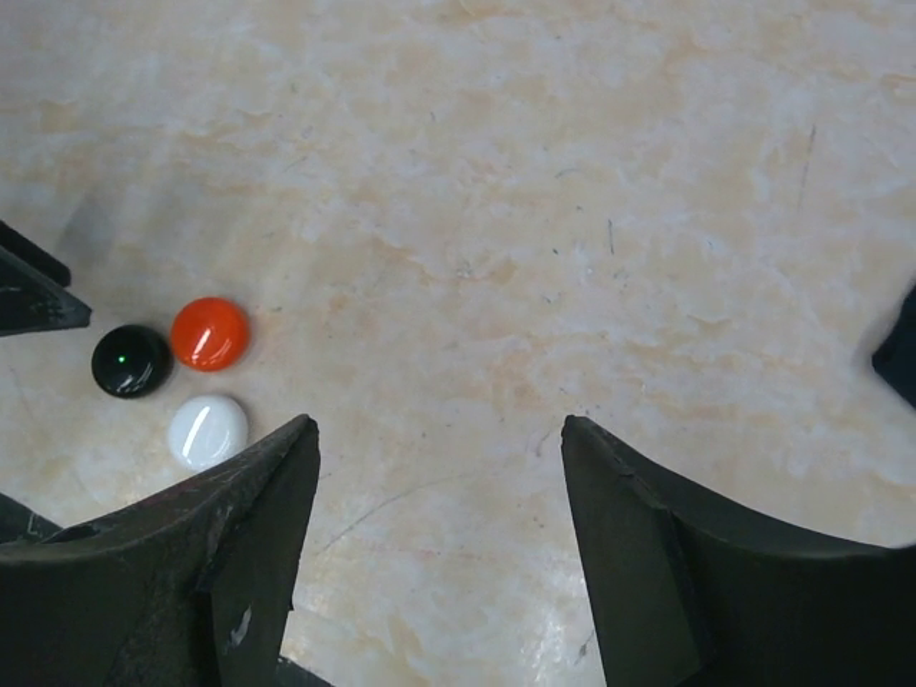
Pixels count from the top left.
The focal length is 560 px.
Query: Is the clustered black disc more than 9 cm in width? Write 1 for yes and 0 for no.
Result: 0
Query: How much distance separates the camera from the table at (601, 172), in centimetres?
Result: 38.7
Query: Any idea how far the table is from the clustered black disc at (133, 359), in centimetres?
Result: 33.2
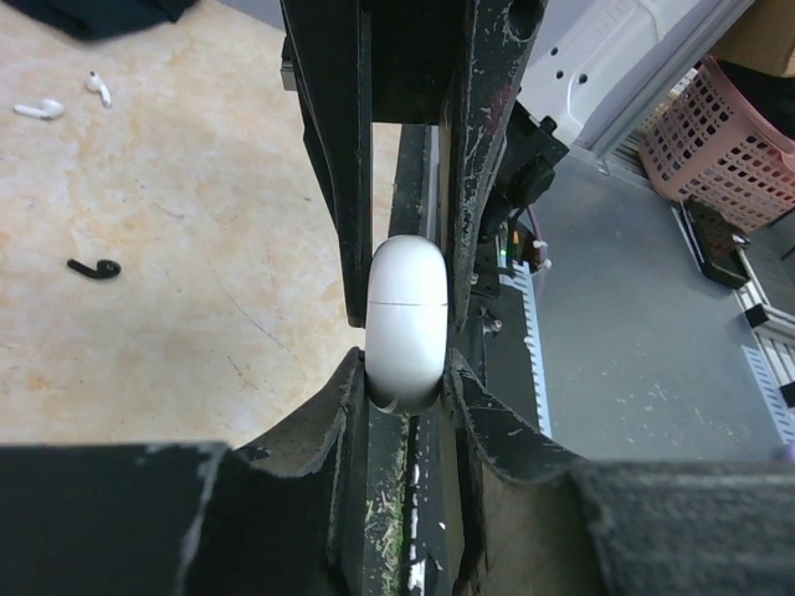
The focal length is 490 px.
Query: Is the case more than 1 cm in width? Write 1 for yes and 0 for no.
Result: 1
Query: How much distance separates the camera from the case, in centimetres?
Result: 11.6
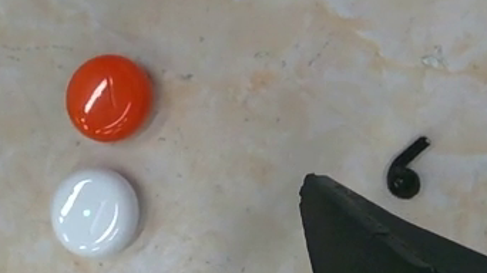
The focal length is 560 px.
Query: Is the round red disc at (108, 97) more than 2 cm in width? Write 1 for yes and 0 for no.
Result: 1
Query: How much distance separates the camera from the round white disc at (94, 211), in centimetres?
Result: 29.6
